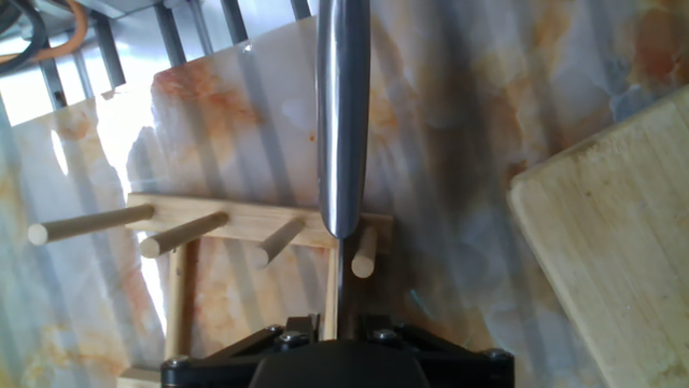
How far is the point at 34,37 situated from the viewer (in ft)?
0.907

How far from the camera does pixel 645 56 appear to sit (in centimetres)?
27.1

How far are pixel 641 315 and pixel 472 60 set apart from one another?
0.545ft

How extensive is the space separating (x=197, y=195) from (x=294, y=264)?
72mm

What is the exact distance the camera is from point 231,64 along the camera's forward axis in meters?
0.289

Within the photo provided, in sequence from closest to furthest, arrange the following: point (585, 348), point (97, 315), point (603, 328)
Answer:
point (603, 328) < point (585, 348) < point (97, 315)

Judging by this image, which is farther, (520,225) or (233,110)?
(233,110)

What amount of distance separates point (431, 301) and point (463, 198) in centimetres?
6.4

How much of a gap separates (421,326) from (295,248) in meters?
0.089

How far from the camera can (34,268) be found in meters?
0.308

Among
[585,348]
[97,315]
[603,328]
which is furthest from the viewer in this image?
[97,315]

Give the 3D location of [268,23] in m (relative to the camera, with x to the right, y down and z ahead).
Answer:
(-0.046, -0.098, 0.287)

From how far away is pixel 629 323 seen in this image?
0.263m

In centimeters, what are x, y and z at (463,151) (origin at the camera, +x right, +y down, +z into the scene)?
(6.7, -2.2, 28.2)

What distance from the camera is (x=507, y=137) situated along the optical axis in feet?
0.917

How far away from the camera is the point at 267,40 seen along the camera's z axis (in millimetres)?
286

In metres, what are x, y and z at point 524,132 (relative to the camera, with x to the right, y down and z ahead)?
(0.101, -0.033, 0.279)

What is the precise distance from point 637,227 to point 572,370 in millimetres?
92

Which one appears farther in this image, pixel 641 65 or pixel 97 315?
pixel 97 315

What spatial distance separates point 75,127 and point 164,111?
0.057m

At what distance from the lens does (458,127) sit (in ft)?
0.923

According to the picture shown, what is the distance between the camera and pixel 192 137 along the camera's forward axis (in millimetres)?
294
